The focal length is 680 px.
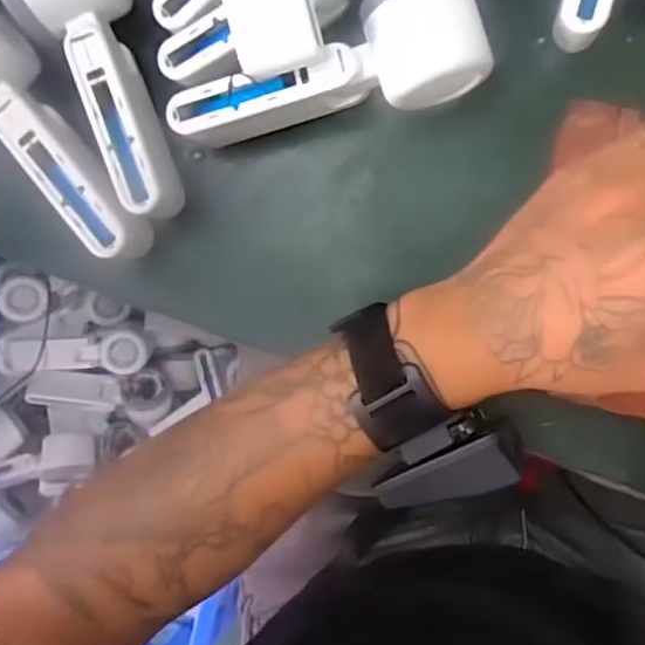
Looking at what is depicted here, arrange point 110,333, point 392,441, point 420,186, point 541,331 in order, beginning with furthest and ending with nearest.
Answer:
point 110,333 → point 420,186 → point 392,441 → point 541,331

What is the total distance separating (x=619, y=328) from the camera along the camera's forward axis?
25.5 cm

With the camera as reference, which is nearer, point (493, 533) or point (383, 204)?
point (383, 204)

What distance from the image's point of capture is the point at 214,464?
12.37 inches

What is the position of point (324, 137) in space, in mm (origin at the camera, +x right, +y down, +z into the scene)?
(2, -104, 379)

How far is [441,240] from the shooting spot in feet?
1.230

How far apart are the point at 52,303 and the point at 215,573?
23.19 inches

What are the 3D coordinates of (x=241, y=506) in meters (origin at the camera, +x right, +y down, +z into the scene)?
(-0.034, 0.079, 0.309)

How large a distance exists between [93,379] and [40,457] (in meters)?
0.101

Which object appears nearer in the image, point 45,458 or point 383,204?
point 383,204

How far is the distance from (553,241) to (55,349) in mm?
685

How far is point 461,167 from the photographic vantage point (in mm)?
367

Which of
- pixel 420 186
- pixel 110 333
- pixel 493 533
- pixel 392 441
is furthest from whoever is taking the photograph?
pixel 110 333

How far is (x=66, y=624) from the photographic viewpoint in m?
0.305

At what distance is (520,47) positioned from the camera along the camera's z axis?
0.355 m

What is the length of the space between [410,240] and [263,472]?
151 mm

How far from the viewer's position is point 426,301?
302 mm

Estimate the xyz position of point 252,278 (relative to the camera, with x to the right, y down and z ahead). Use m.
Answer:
(-0.039, -0.026, 0.395)

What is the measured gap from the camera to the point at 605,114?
0.313 m

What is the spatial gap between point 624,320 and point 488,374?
5.9 cm

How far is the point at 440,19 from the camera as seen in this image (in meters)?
0.328

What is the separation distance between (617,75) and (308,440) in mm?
252
